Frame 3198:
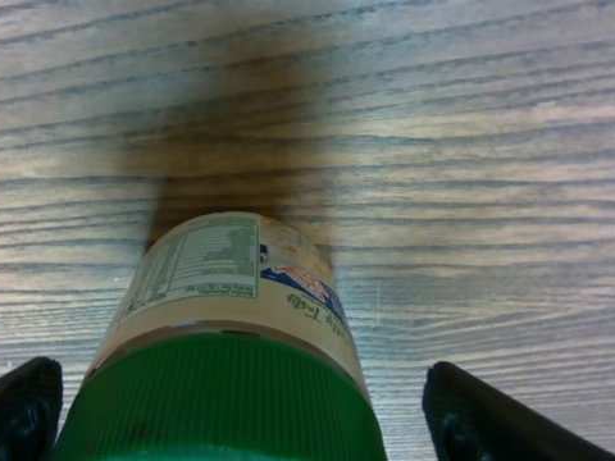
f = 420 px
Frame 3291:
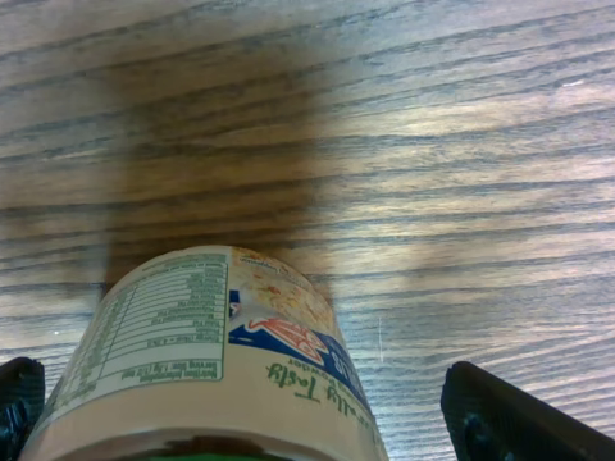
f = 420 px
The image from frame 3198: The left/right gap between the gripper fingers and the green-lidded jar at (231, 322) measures 0.3 cm to the left.
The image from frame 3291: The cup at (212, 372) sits 3.1 cm from the gripper's fingertips.
